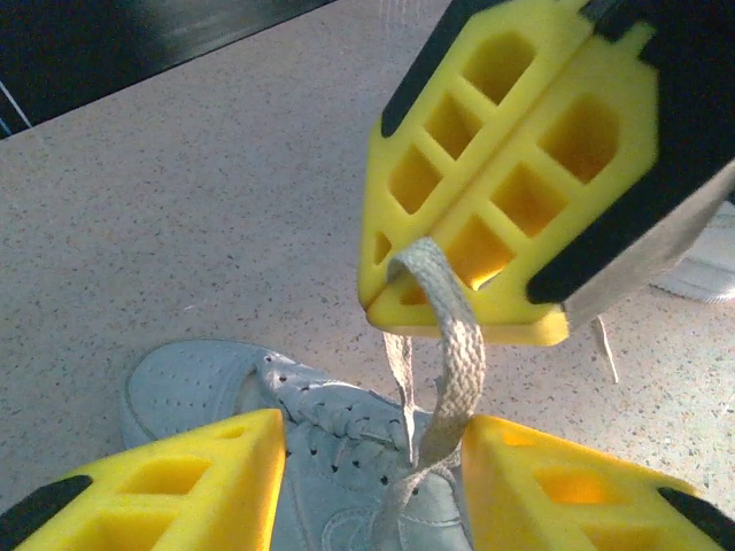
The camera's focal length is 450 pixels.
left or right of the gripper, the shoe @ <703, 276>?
right
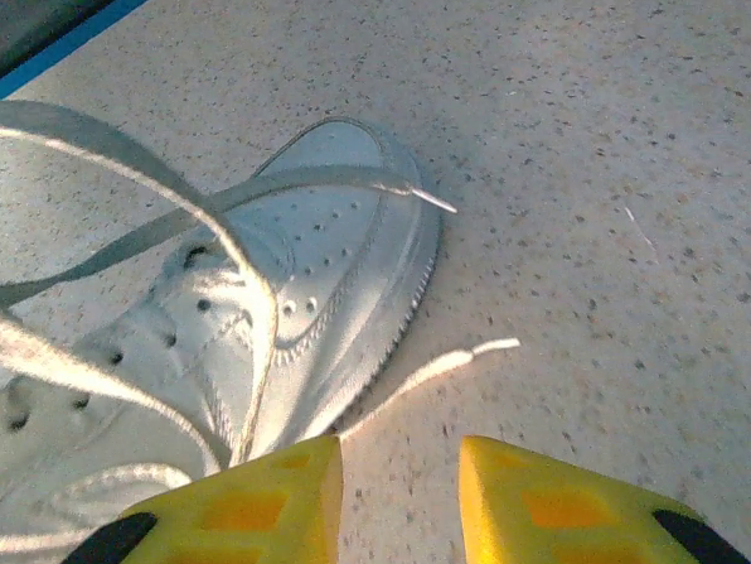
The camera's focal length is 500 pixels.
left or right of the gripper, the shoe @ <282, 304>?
left
